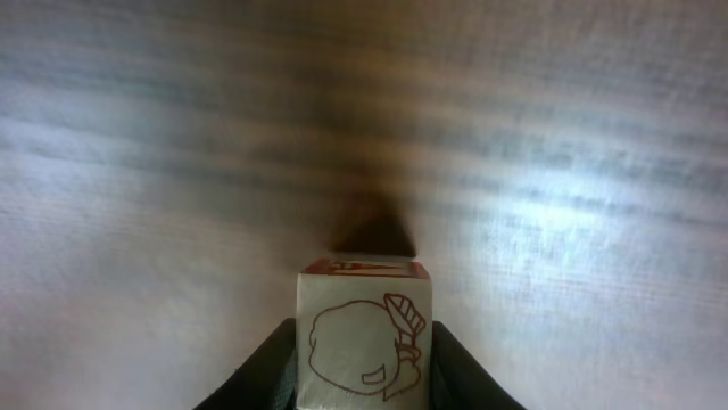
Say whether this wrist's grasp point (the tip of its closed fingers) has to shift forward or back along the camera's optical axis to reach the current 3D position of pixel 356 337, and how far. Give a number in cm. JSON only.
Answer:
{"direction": "back", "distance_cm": 2.0}

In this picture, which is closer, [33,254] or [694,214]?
[694,214]

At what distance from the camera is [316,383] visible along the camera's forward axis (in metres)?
0.075

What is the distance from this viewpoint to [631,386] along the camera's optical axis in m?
0.139

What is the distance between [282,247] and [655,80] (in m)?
0.098

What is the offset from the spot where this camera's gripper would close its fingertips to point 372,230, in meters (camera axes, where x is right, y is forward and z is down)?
(0.003, 0.009, -0.027)

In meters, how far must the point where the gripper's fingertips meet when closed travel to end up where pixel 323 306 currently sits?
0.025

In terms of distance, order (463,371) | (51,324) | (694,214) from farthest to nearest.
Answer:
(51,324) → (694,214) → (463,371)

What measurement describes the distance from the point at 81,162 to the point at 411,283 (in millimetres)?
92

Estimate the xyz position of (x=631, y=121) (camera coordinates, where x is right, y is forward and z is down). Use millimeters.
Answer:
(58, 78, -18)

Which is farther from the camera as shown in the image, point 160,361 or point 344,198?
point 160,361

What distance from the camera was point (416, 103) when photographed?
3.15 inches

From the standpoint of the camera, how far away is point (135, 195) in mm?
103

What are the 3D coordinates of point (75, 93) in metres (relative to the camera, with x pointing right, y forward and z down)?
(-0.067, 0.086, -0.026)

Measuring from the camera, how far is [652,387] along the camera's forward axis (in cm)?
13.9

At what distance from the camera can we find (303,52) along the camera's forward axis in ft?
0.248

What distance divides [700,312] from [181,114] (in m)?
0.158

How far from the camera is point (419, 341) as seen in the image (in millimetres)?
75

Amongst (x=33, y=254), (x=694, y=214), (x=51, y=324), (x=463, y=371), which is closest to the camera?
(x=463, y=371)

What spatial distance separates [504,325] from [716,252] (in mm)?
60

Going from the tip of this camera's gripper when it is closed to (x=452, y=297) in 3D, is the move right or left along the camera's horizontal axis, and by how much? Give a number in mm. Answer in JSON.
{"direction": "right", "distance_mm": 29}

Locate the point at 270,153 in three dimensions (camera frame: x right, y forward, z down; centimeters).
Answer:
(-2.2, 9.1, -1.2)

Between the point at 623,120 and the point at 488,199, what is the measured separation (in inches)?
1.30

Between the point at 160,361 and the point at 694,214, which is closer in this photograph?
the point at 694,214

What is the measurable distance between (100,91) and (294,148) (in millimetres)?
46

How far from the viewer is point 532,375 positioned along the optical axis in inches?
5.54

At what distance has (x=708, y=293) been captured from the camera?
0.107 m
